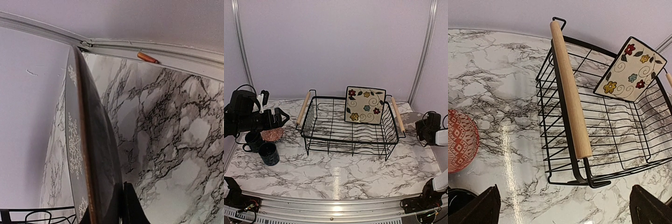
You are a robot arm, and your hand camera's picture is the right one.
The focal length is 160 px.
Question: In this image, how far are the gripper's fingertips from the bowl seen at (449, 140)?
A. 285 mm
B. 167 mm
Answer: A. 285 mm

